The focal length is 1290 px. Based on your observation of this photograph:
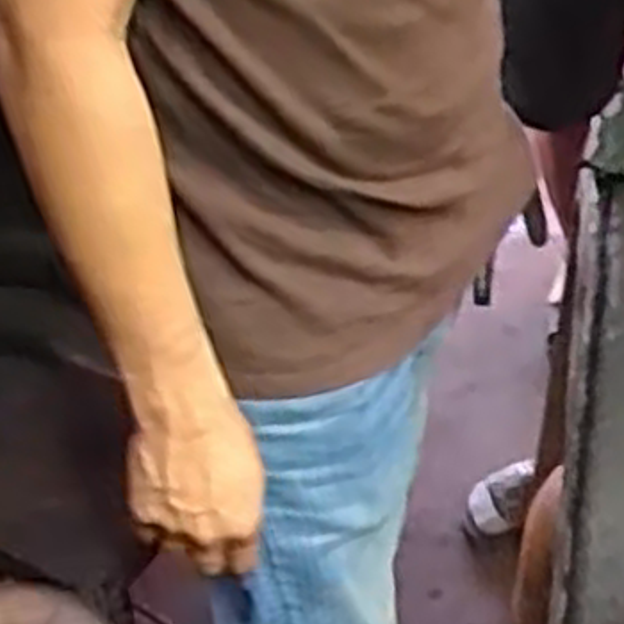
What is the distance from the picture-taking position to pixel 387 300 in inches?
37.79

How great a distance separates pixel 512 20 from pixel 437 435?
723mm

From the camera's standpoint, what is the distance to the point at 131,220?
72.3 cm

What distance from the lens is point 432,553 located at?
1924 millimetres

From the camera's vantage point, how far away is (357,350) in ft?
3.17

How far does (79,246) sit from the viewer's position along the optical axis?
74.3 centimetres

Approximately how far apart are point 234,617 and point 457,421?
1233mm

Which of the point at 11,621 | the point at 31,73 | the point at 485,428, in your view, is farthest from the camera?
the point at 485,428

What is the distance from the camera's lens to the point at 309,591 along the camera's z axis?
1.04 meters

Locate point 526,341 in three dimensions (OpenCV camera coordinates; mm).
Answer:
(388, 53, 2322)

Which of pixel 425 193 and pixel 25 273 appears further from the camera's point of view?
pixel 25 273

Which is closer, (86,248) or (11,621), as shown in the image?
(11,621)

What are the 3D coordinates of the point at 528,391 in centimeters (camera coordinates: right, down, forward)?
(38.1, 14.0, 226.7)

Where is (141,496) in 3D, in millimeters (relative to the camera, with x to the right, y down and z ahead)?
(-107, 116, 832)

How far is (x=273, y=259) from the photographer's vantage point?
36.39 inches

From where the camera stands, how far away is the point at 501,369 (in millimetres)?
2305

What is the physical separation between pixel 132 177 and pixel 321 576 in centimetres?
44.3

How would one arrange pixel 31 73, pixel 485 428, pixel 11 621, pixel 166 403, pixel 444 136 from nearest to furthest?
pixel 11 621
pixel 31 73
pixel 166 403
pixel 444 136
pixel 485 428

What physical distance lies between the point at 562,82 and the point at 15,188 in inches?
35.43

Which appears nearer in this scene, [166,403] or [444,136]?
[166,403]

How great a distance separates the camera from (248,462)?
0.82 metres

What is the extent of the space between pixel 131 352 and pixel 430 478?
1464mm

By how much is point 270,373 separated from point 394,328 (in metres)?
0.10
